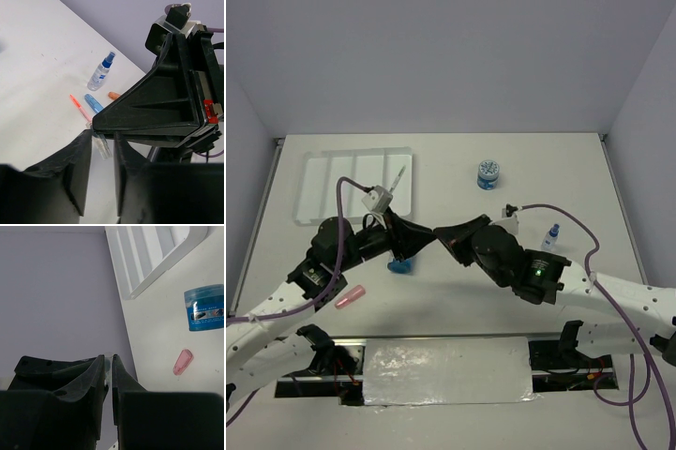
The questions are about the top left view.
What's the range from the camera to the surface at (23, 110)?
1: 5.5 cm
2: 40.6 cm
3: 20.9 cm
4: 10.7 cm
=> 2
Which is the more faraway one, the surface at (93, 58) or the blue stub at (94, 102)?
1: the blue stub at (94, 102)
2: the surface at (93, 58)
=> 2
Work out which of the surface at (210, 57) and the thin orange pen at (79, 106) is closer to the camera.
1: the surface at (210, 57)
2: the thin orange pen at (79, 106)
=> 1
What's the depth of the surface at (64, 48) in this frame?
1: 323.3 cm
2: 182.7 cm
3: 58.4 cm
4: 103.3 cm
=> 3
